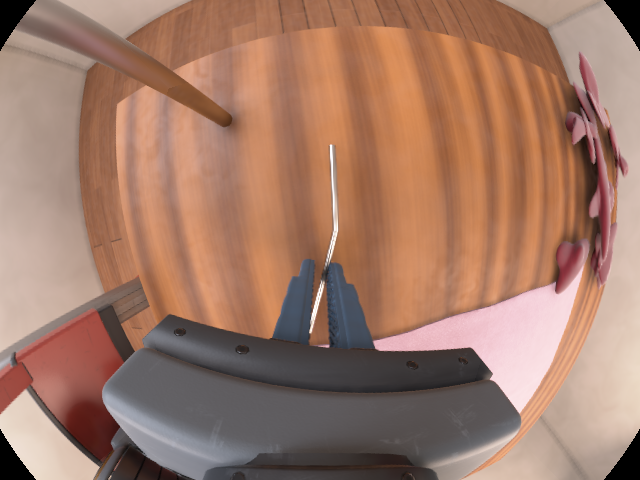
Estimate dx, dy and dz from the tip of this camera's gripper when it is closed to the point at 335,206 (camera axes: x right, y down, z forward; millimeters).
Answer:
(12, -59, -19)

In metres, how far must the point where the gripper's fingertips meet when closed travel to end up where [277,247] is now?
0.055

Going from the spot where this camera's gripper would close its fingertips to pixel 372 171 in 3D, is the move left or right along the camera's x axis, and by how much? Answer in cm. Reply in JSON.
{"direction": "right", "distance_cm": 5.1}

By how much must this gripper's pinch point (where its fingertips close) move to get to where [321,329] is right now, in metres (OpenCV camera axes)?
(0.001, 0.075, 0.044)

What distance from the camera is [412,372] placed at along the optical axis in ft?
0.204

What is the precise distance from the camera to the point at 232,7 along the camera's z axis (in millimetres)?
690

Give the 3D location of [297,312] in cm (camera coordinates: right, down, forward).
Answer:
(-1.2, 3.8, 11.2)

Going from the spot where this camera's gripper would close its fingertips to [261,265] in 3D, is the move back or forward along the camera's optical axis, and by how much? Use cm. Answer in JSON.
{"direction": "forward", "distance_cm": 2.6}

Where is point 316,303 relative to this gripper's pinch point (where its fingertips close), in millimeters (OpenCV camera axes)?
(-4, 30, 2)

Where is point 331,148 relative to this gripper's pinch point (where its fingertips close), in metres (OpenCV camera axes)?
(0.009, -0.107, -0.030)

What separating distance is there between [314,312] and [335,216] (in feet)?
0.310

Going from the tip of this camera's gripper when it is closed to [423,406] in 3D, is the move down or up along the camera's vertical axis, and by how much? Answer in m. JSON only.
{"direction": "down", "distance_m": 0.017}

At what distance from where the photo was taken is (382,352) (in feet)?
0.238

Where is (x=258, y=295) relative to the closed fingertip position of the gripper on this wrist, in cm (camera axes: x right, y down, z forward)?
(-7.0, 3.2, 3.4)

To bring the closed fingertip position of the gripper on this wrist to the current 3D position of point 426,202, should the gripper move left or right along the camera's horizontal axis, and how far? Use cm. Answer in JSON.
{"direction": "right", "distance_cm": 11.2}

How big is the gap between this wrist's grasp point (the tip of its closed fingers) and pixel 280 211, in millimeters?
73

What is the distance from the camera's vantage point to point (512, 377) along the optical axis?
291 millimetres

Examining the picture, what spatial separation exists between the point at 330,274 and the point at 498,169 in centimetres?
24.2

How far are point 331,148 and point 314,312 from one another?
0.151 m

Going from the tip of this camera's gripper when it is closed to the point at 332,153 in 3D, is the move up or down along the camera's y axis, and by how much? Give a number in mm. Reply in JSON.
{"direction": "up", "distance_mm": 103}
